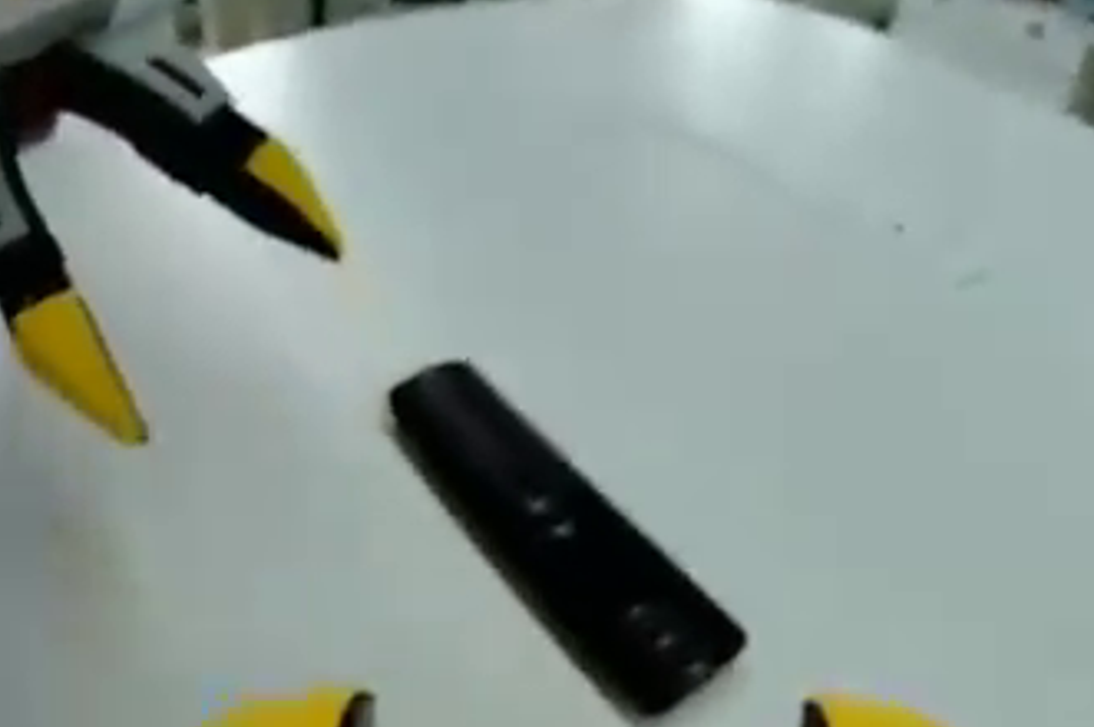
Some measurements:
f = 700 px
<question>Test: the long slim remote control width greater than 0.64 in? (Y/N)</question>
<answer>Y</answer>
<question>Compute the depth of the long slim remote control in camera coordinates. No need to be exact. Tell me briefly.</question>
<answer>I'd say 7 in.</answer>
